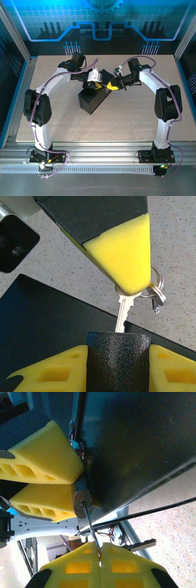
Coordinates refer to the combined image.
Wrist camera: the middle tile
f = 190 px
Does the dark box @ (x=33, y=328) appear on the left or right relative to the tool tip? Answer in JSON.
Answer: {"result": "left"}
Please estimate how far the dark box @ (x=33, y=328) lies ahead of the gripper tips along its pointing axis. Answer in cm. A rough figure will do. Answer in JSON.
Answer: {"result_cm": 3}
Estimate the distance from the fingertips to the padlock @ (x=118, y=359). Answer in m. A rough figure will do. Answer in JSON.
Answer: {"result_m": 0.01}
